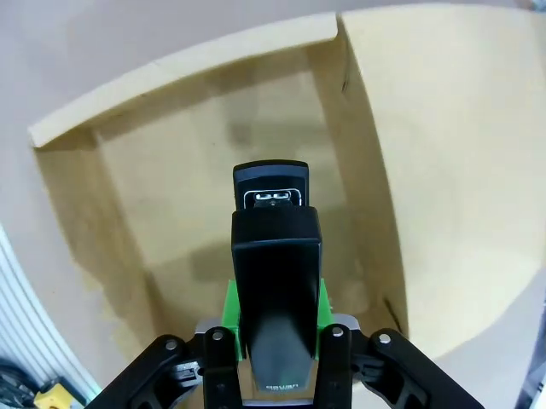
Query: Relative to the camera, is the black stapler near (275, 293) nearer than the point at (30, 299)? (yes/no)
Result: Yes
Query: Relative to the camera, is the point at (257, 351) nearer than the point at (388, 315)? (yes/no)
Result: Yes
Query: Relative to the camera, is the point at (392, 23) nearer than the bare box floor near (196, 196)? (yes/no)
Result: Yes
Query: Relative to the camera, is the point at (229, 198) nearer than the point at (463, 36)? (yes/no)
Result: No
Query: How far does the camera sit from the point at (407, 127), in centimeters? Just the number.
Result: 15.0
Query: Not the pixel distance, the real one: how far is the black stapler near (275, 293) from the bare box floor near (196, 196), in centimeters? Just the number.
Result: 14.9
